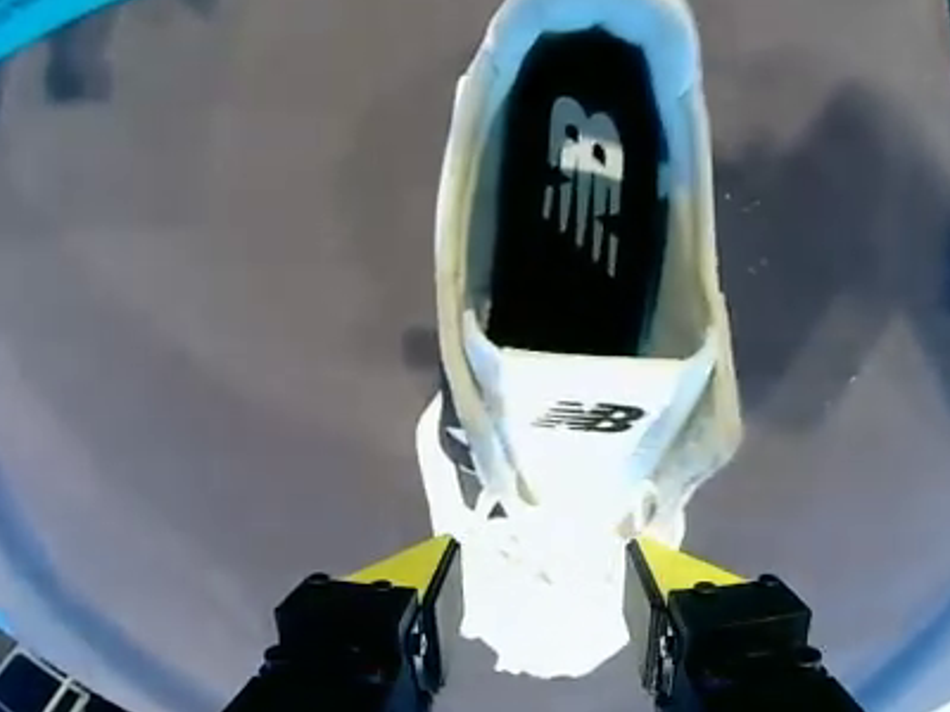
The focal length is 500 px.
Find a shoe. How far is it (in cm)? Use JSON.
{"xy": [530, 295], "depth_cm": 18.1}
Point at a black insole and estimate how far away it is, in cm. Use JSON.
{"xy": [578, 248], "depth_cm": 16.8}
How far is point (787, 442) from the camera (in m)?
0.244
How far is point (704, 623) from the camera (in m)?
0.075
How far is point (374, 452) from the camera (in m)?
0.229
